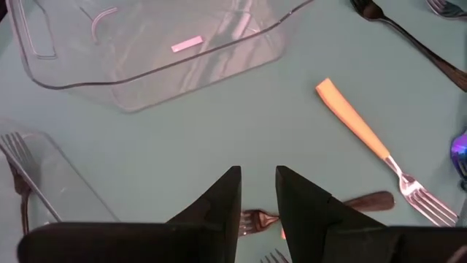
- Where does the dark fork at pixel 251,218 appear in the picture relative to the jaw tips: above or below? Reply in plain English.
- The dark fork at pixel 251,218 appears below the jaw tips in the picture.
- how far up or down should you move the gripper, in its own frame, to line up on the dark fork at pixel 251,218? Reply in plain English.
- Nudge it 11.5 centimeters down.
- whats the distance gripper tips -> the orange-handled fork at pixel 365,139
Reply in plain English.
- It measures 20.3 centimeters.
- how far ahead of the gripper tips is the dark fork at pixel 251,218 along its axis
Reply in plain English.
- Still 11.0 centimeters.
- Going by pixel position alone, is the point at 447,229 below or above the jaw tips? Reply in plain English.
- The point at 447,229 appears below the jaw tips in the photo.
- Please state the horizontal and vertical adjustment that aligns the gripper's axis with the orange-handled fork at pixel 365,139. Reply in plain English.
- The gripper should go 13.4 centimeters right and 3.9 centimeters down.
